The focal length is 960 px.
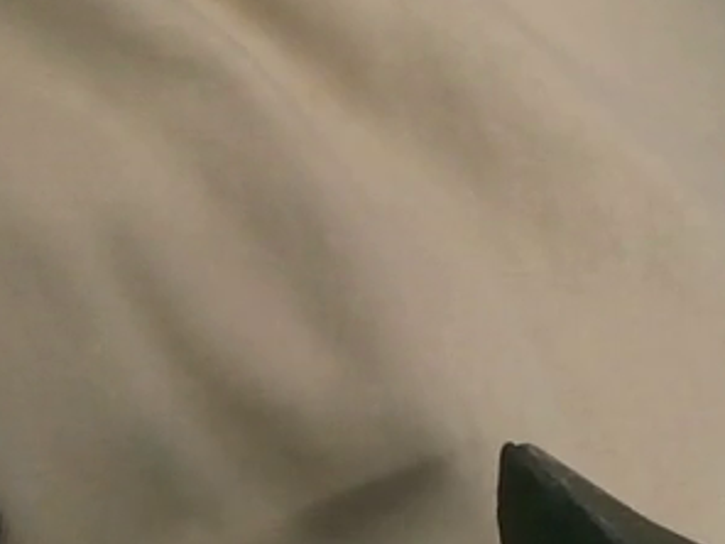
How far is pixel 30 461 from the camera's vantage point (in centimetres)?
13.7

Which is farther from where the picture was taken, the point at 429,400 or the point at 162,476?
the point at 429,400

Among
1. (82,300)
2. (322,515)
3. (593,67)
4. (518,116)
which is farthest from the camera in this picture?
(593,67)

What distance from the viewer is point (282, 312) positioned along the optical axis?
0.16 metres

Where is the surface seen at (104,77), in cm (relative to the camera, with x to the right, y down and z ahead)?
(-3.9, -3.0, 14.4)

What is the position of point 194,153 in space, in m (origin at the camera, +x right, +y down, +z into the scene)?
(-0.027, -0.019, 0.150)

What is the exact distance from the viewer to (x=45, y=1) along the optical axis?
0.458ft

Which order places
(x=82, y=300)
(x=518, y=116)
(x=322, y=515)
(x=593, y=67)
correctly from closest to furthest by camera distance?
(x=82, y=300) < (x=322, y=515) < (x=518, y=116) < (x=593, y=67)

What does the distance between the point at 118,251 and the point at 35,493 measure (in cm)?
3.8

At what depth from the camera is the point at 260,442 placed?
0.16 meters

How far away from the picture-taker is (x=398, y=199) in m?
0.17

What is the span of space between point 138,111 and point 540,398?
97 mm

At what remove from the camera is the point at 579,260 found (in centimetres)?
19.9

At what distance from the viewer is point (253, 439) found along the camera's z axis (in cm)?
15.7

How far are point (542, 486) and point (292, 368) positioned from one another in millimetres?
52

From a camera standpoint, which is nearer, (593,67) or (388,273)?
(388,273)

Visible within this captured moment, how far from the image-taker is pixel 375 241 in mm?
169

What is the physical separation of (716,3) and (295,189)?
137mm

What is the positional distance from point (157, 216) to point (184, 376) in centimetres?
2.5

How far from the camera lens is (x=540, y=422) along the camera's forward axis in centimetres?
19.1

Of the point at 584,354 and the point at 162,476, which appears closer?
the point at 162,476

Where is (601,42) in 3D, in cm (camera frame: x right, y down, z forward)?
(5.2, -5.0, 21.3)

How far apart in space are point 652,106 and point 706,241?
1.29 inches
